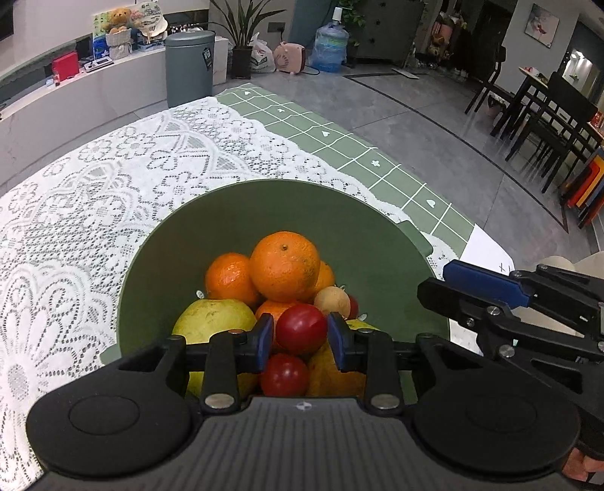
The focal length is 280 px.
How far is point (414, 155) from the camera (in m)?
1.312
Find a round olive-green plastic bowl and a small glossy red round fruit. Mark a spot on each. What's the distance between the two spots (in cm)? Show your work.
Round olive-green plastic bowl: at (378, 242), depth: about 21.1 cm
Small glossy red round fruit: at (301, 329), depth: about 15.5 cm
Gap in the image plane: about 7.7 cm
Depth gap = 21.1 - 15.5 = 5.6 cm
Straight-line distance = sqrt(gap in the image plane^2 + depth gap^2) = sqrt(7.7^2 + 5.6^2) = 9.5 cm
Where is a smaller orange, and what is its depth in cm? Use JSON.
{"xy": [230, 278], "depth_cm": 19.1}
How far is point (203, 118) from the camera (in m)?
0.406
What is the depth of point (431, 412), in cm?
5.2
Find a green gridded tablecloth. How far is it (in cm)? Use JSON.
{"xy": [340, 140], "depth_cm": 41.9}
